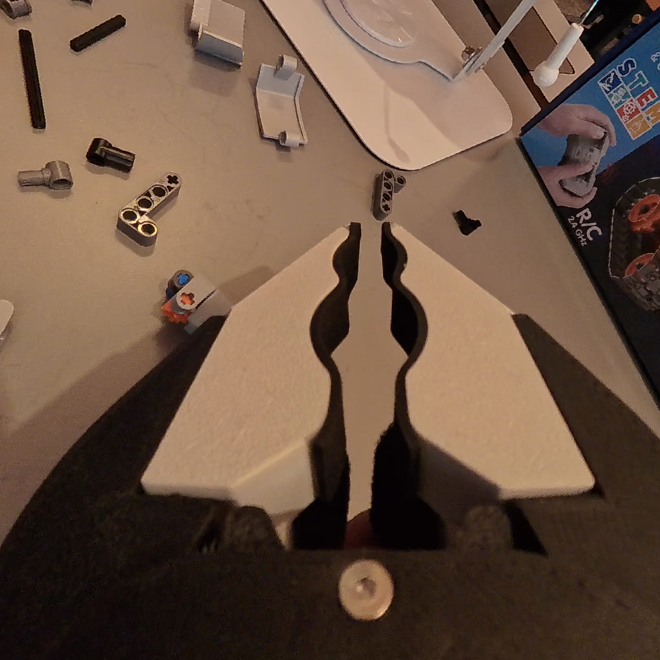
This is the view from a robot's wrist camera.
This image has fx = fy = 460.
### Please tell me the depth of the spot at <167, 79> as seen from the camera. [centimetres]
21.3 centimetres or so.

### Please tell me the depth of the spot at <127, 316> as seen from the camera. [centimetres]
17.4 centimetres or so.

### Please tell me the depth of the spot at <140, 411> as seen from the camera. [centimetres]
7.9 centimetres or so.

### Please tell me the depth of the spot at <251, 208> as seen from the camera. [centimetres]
21.0 centimetres or so.

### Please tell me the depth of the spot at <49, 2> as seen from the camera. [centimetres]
19.8 centimetres or so.

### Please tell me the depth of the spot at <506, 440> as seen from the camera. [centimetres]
7.0 centimetres or so.

